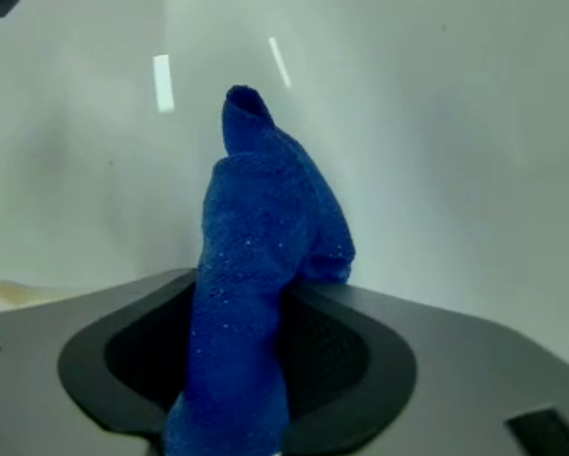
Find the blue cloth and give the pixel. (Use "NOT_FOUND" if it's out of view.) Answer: (258, 223)
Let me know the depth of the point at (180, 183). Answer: ~5.6 inches
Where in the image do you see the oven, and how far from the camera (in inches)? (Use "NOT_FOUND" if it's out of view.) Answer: NOT_FOUND
